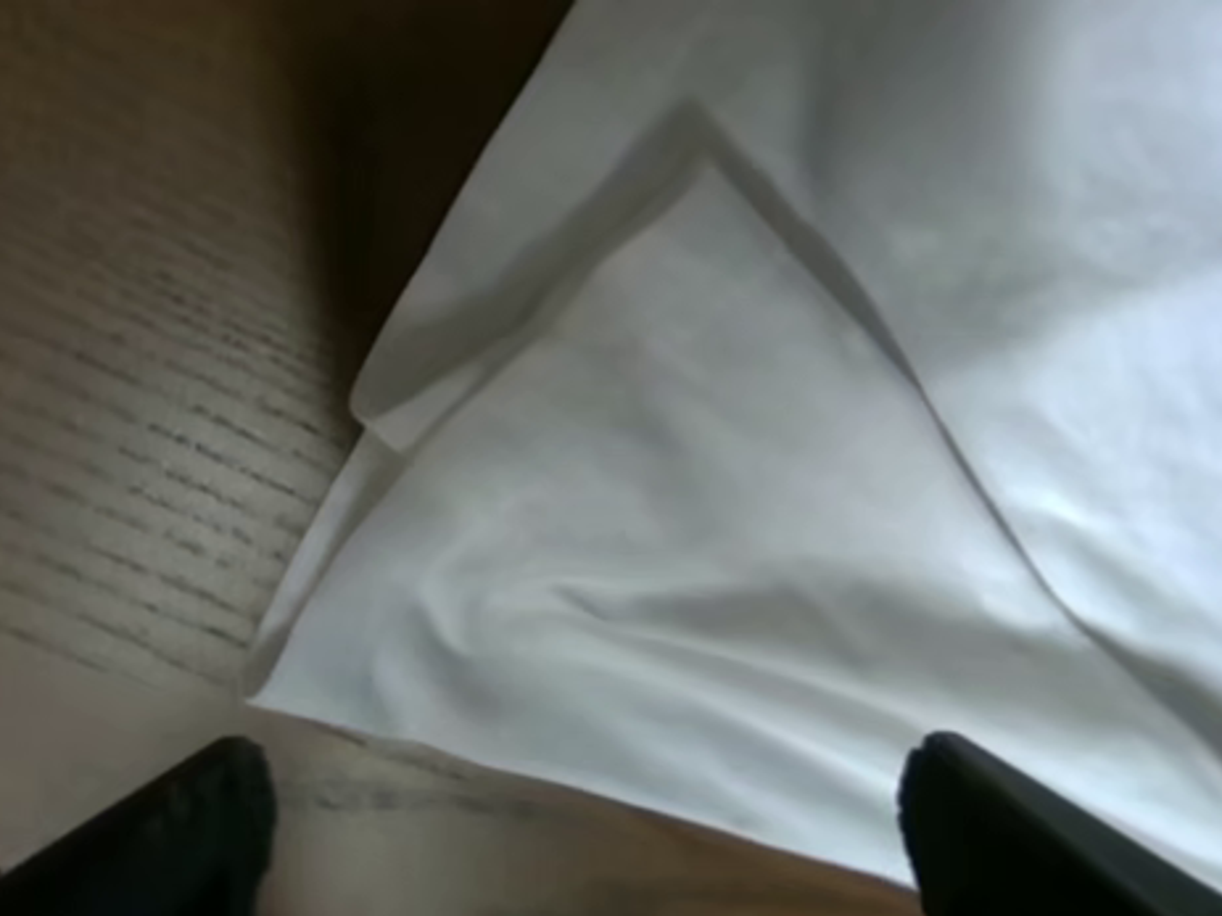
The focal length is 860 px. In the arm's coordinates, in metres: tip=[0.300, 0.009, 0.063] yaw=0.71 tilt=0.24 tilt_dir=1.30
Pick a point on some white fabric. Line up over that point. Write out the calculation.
White fabric: at (890, 392)
Spot straight below the gripper: (508, 527)
Gap right in the picture ≈ 0.076 m
Gap up in the picture ≈ 0.024 m
Picture right, in the arm's axes = (cos(yaw), sin(yaw)) = (cos(0.71), sin(0.71)) = (0.758, 0.652)
Picture up, in the arm's axes = (-sin(yaw), cos(yaw)) = (-0.652, 0.758)
Move = gap right × picture right + gap up × picture up = 0.076 × (0.758, 0.652) + 0.024 × (-0.652, 0.758) = (0.042, 0.068) m
Target = tip + move = (0.300, 0.009) + (0.042, 0.068) = (0.342, 0.077) m
Length of the move = √(0.042² + 0.068²) = 0.080 m
Lined up already (within 0.02 m)? 0.080 ≥ 0.02, so no
